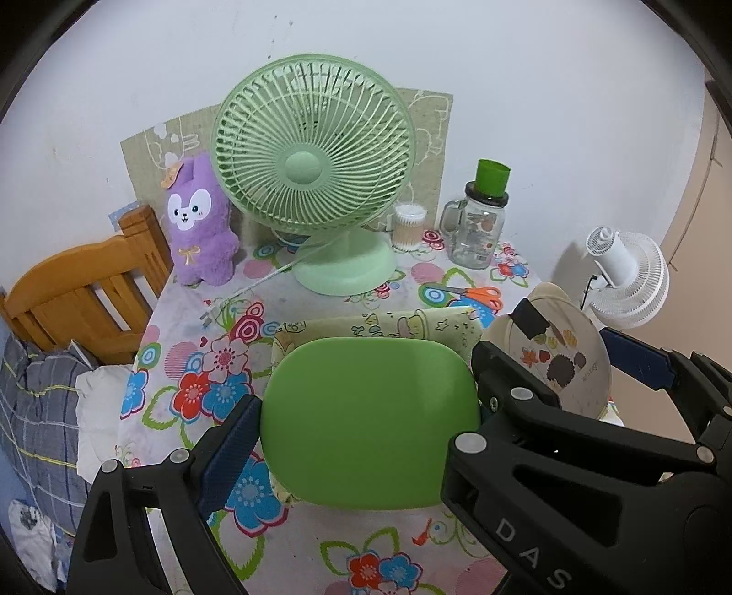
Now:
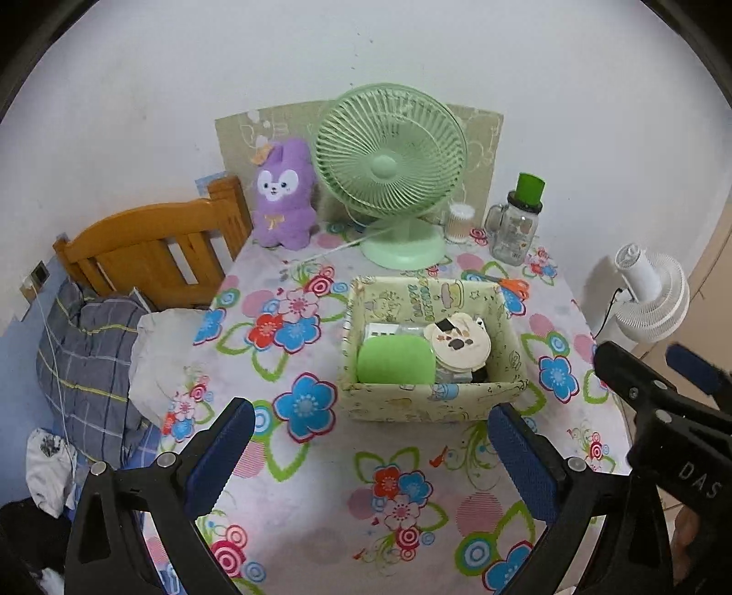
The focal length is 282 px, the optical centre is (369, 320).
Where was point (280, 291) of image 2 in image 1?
[203, 341]
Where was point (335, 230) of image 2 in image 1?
[263, 254]
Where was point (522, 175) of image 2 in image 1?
[481, 162]
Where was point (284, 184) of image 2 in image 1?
[195, 208]
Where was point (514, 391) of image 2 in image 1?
hidden
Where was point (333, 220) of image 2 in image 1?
[261, 242]
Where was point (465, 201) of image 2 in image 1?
[414, 200]
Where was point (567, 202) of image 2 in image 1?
[529, 190]
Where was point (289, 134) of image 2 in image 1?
[200, 147]
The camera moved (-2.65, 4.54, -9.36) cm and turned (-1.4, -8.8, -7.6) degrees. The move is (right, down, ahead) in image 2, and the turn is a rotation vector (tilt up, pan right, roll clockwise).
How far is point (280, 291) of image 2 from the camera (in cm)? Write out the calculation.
In image 1: (203, 341)
Lens distortion: too large to triangulate
Estimated depth ≈ 49.0 cm
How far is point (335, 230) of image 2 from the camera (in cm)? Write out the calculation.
In image 1: (263, 254)
Lens distortion: too large to triangulate
Estimated depth ≈ 61.2 cm
